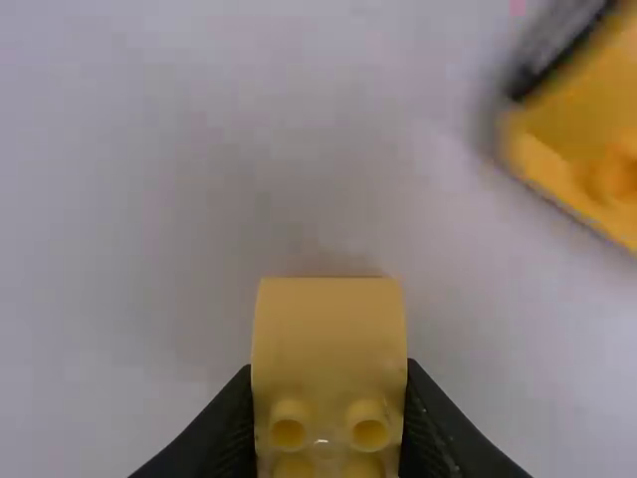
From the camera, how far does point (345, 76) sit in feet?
0.281

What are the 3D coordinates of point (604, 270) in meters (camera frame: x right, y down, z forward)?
(0.066, 0.007, 0.091)

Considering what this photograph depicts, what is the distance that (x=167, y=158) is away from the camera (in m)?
0.095

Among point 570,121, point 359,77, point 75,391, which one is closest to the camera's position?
point 570,121

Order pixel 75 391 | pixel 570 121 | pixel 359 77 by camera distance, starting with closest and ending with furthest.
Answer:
pixel 570 121
pixel 359 77
pixel 75 391

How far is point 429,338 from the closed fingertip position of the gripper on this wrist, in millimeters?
28

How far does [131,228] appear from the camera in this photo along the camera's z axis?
0.101 metres

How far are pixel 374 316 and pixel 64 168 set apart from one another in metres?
0.086

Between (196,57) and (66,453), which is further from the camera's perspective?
(66,453)

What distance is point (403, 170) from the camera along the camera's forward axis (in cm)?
9.0

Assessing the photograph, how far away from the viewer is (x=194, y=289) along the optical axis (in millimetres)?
103

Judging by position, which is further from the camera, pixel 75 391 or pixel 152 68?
pixel 75 391

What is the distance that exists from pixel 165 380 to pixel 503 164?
0.107 metres

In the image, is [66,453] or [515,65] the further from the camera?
[66,453]

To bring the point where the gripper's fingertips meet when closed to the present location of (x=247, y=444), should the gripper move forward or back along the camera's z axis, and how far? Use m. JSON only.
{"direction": "back", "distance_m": 0.019}

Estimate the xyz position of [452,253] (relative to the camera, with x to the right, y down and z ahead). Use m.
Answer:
(0.030, 0.003, 0.094)

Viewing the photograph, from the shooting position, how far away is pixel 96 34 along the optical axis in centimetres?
8.9

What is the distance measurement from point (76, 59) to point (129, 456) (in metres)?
0.115

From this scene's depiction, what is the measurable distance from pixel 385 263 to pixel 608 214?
46mm

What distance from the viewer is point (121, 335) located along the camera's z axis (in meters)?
0.110

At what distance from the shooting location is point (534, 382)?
10.0cm

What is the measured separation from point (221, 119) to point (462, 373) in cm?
8.8

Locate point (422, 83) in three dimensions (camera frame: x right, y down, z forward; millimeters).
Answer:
(21, -35, 84)

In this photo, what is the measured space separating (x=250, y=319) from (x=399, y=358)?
0.043 meters

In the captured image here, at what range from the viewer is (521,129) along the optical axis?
68 millimetres

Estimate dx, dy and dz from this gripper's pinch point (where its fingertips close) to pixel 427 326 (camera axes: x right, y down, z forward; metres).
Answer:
(0.025, -0.013, 0.004)

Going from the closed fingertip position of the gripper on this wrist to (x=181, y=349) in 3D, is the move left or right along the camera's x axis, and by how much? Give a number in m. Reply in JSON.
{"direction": "left", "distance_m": 0.041}
